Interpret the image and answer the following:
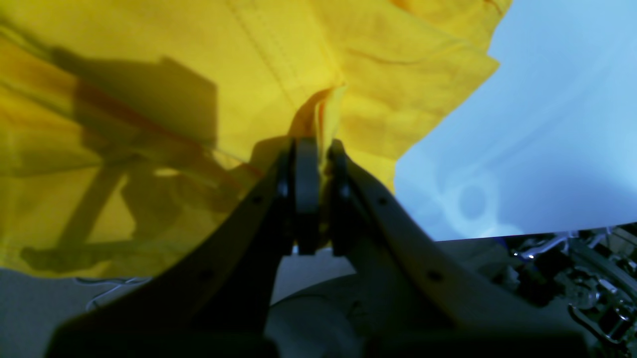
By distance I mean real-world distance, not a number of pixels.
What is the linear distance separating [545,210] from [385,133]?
300mm

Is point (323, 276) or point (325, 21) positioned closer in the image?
point (325, 21)

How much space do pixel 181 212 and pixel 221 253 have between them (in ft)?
0.263

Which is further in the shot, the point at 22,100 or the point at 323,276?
the point at 323,276

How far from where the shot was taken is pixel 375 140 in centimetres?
15.5

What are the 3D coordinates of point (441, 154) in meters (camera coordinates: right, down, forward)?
(0.092, -0.019, 0.207)

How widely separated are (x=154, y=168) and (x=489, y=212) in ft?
0.966

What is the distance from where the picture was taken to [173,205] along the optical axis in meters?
0.130

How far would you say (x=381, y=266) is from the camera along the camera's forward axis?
7.2cm

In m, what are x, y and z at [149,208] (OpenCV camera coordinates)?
(-0.079, 0.014, 0.126)

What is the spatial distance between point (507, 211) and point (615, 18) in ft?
0.602

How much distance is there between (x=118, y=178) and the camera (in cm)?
11.8

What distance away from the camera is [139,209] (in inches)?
4.92

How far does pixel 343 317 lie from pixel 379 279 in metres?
1.469

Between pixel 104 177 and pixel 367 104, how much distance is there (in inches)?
4.93

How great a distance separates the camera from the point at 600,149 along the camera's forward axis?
0.306m

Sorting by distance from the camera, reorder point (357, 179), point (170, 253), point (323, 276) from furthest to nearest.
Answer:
point (323, 276) > point (170, 253) > point (357, 179)

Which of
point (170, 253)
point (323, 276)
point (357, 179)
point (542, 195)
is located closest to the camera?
point (357, 179)

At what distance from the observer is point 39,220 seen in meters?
0.111

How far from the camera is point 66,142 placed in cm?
10.4

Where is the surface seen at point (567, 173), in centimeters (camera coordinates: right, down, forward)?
(27.8, -0.6, 30.3)

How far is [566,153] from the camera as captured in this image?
27.9cm

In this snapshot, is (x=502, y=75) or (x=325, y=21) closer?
(x=325, y=21)
